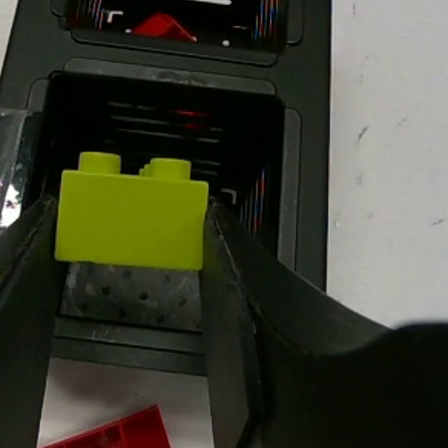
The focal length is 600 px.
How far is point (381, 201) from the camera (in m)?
0.317
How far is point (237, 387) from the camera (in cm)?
7.8
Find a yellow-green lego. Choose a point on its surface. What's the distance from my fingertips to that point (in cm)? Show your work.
Where the fingertips would meet: at (131, 212), depth ≈ 14.9 cm
Yellow-green lego: at (141, 220), depth ≈ 12.7 cm
Forward = object depth − fingertip depth = 12.7 − 14.9 = -2.2 cm
Right of the fingertips ≈ 0.3 cm
Down from the fingertips ≈ -0.1 cm
Distance = √(forward² + right² + down²) = √((-2.2)² + 0.3² + (-0.1)²) = 2.2 cm
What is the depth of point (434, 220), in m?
0.314
